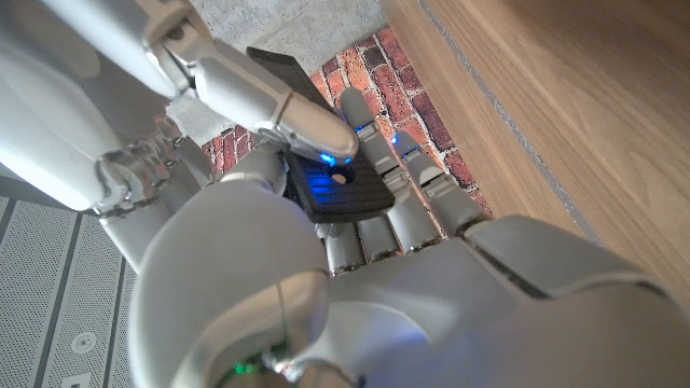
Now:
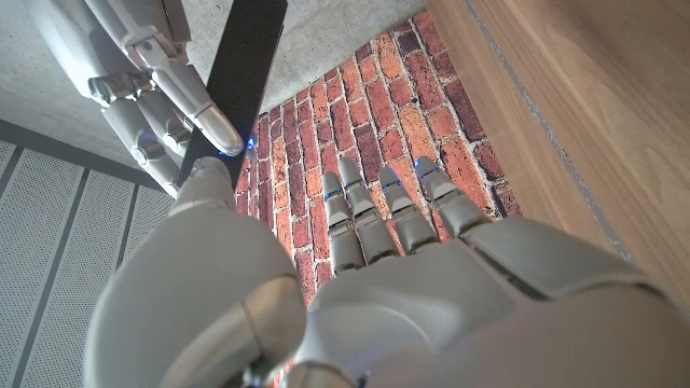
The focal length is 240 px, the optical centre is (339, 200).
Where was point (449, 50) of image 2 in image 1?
[413, 64]
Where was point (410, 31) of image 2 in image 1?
[374, 46]
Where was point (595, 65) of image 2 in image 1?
[572, 71]
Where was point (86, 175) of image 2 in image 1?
[14, 202]
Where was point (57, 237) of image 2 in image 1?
out of view
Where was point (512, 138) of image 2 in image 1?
[483, 146]
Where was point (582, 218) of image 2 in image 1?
[560, 222]
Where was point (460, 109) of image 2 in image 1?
[429, 120]
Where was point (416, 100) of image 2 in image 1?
[385, 113]
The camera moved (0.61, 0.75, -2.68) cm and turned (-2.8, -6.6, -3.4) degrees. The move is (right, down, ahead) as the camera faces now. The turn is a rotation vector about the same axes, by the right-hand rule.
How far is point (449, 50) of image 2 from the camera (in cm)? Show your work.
Match in image 1: (413, 64)
Lens distortion: small, but non-square pixels can throw off triangulation
Depth ≈ 63.9 cm
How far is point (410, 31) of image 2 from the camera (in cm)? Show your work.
Match in image 1: (374, 46)
Lens distortion: small, but non-square pixels can throw off triangulation
Depth ≈ 76.7 cm
